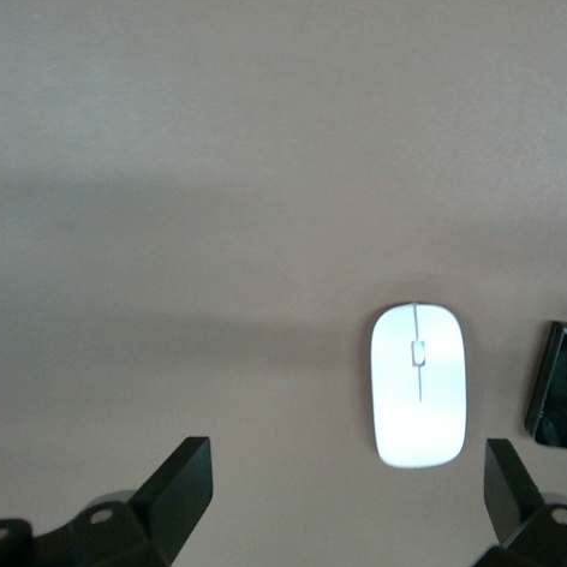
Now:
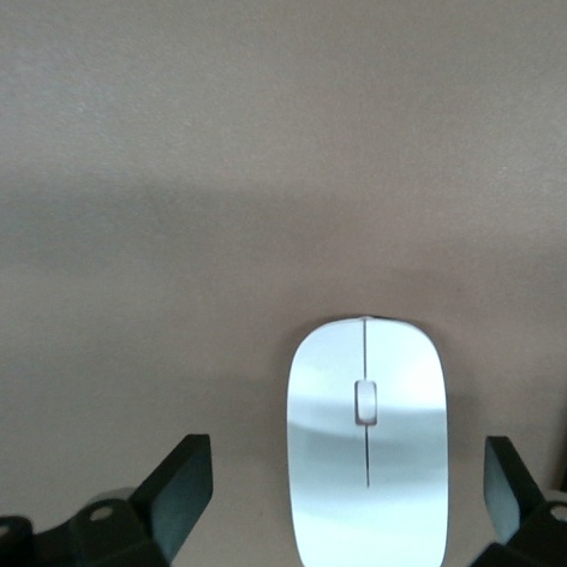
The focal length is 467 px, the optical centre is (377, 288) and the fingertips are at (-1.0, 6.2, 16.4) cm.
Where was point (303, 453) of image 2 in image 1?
[383, 383]
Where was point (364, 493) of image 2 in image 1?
[418, 405]
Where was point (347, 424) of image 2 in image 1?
[408, 367]
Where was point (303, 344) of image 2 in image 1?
[379, 321]
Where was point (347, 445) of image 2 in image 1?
[408, 378]
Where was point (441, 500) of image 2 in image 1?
[462, 408]
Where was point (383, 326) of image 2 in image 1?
[426, 308]
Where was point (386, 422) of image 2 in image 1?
[430, 364]
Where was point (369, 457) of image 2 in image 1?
[421, 384]
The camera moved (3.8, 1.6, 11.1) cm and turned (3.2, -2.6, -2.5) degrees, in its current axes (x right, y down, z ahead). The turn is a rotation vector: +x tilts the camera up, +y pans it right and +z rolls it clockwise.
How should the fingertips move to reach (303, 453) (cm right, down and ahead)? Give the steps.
Match in image 1: (383, 383)
Lens distortion: small
Corrected for the turn = (383, 383) rotated by (-3.2, 2.6, 2.5) degrees = (400, 411)
Disparity in x = 400 − 303 = 97 px
Pixels from centre = 400 − 377 = 23 px
Depth = (focal length × move right − pixels from centre × move ahead) ÷ disparity = (467 × 3.8 − 23 × 11.1) ÷ 97 = (1774.6 − 255.3) ÷ 97 = 1519.3 ÷ 97 = 15.7 cm
Right of the camera = (x − centre x) × depth ÷ focal length = (303 − 377) × 15.7 ÷ 467 = -2.5 cm
Down from the camera = (y − centre y) × depth ÷ focal length = (453 − 288) × 15.7 ÷ 467 = 5.5 cm
Offset = (right, down, depth) − fingertips = (-2.5, 5.5, 15.7) − (-1.0, 6.2, 16.4) = (-1.5, -0.7, -0.7) cm
Between the fingers? yes
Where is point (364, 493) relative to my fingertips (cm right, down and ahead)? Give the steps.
Match in image 1: (418, 405)
Lens distortion: small
Corrected for the turn = (418, 405) rotated by (-3.2, 2.6, 2.5) degrees = (434, 436)
Disparity in x = 434 − 364 = 70 px
Pixels from centre = 434 − 377 = 57 px
Depth = (focal length × move right − pixels from centre × move ahead) ÷ disparity = (467 × 3.8 − 57 × 11.1) ÷ 70 = (1774.6 − 632.7) ÷ 70 = 1141.9 ÷ 70 = 16.3 cm
Right of the camera = (x − centre x) × depth ÷ focal length = (364 − 377) × 16.3 ÷ 467 = -0.5 cm
Down from the camera = (y − centre y) × depth ÷ focal length = (493 − 288) × 16.3 ÷ 467 = 7.2 cm
Offset = (right, down, depth) − fingertips = (-0.5, 7.2, 16.3) − (-1.0, 6.2, 16.4) = (0.5, 1.0, -0.1) cm
Between the fingers? yes
